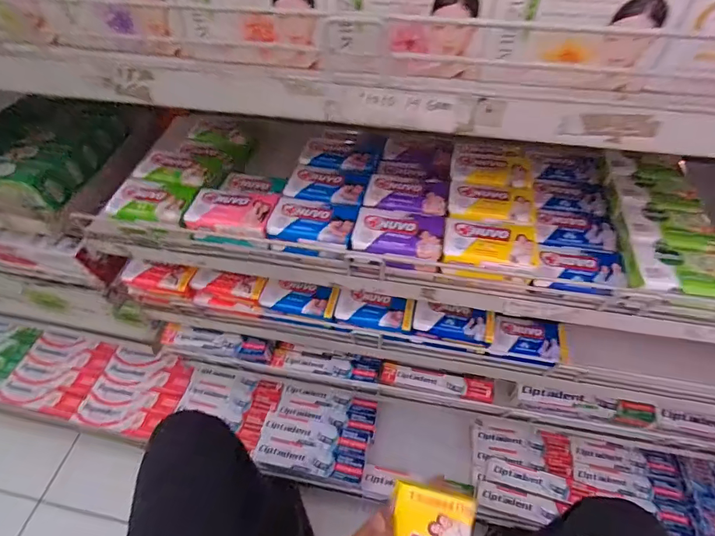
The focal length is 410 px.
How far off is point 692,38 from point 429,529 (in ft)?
1.097

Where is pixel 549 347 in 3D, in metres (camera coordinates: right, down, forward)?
(0.229, 0.095, 0.493)

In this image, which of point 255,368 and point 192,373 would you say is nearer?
point 255,368

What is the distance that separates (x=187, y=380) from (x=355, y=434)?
388 millimetres

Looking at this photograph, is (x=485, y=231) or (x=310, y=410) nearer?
(x=485, y=231)

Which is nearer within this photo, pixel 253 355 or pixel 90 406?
pixel 253 355

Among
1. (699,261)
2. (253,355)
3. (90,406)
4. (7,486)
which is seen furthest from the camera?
(7,486)

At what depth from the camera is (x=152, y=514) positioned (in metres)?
0.447

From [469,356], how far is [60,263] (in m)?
0.616

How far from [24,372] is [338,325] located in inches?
33.27

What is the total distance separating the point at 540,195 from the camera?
0.439m

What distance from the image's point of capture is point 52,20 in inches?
10.97

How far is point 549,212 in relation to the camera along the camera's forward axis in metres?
0.425

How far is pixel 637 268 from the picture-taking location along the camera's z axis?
0.361 meters

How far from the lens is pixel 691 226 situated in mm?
387

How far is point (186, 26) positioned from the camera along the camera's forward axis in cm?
26.4

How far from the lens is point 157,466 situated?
1.554ft

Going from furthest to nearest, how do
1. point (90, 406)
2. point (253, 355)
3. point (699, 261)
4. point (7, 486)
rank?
1. point (7, 486)
2. point (90, 406)
3. point (253, 355)
4. point (699, 261)

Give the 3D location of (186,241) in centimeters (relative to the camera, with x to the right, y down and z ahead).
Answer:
(-17.7, -2.7, 42.8)

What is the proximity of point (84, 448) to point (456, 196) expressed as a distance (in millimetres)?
1049

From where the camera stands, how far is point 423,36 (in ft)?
0.794

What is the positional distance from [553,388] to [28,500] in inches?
50.04

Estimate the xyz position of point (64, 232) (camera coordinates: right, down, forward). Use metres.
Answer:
(-0.358, -0.044, 0.506)
